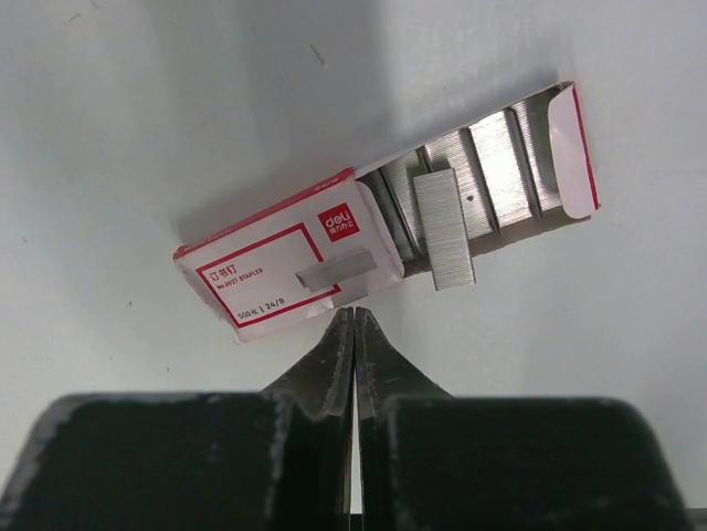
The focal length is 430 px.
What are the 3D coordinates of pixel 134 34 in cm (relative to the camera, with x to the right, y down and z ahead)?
(-6.5, -6.7, 12.3)

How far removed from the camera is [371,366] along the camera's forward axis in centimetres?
9.2

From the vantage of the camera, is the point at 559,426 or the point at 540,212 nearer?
the point at 559,426

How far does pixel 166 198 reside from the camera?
0.146 metres

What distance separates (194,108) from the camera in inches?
5.18

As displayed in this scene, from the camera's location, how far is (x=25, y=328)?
0.582 ft

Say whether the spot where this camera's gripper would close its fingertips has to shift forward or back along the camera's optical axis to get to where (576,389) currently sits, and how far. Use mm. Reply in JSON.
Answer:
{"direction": "forward", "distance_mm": 21}

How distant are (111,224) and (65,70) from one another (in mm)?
50

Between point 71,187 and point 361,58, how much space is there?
4.23 inches

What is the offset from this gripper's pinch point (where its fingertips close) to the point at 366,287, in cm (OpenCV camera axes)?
(0.4, -1.1, -1.0)

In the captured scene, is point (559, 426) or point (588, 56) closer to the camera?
point (559, 426)

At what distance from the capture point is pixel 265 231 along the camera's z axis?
13.4cm

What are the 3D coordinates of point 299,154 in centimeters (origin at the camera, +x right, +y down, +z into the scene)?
(-1.8, -3.6, 13.5)

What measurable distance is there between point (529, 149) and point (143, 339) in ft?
0.521

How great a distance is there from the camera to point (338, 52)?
4.77 inches

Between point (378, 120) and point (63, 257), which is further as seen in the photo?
point (63, 257)

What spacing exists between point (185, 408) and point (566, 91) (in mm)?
117

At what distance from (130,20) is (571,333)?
0.176 meters

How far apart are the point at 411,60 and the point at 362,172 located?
3.4 cm

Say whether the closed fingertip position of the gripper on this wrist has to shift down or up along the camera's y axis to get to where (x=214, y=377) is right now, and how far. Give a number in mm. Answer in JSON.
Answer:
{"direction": "down", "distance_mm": 29}

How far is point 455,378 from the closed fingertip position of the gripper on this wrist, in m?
0.053

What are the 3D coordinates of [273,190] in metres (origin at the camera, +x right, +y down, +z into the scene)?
(-0.028, -0.025, 0.142)

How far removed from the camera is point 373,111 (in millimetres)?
128

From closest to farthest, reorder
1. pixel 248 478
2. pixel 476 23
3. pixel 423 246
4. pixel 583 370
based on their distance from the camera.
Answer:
pixel 248 478
pixel 476 23
pixel 423 246
pixel 583 370

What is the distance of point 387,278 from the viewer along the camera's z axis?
0.137 meters

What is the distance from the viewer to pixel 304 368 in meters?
0.091

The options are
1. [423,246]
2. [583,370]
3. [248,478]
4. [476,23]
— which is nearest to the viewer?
[248,478]
